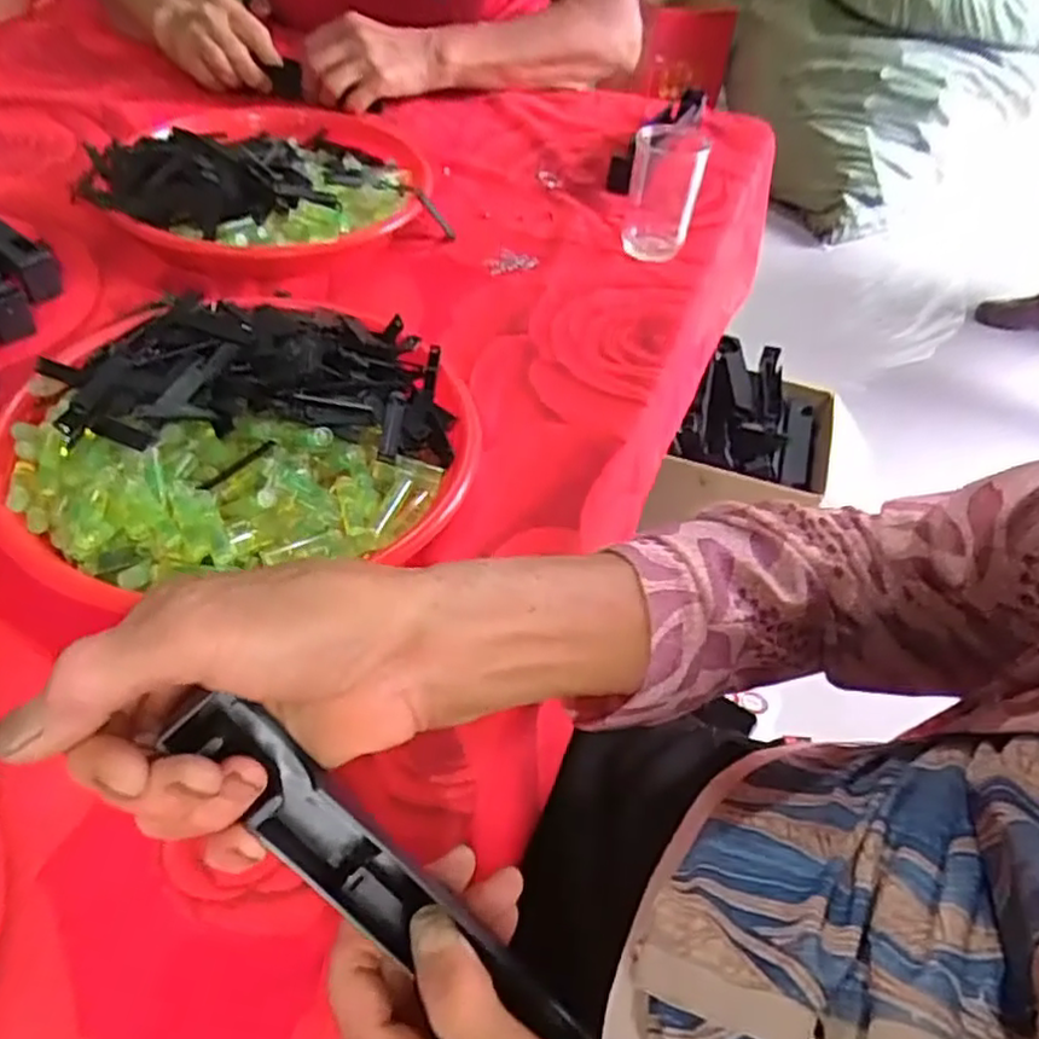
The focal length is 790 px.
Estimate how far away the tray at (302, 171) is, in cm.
60.7
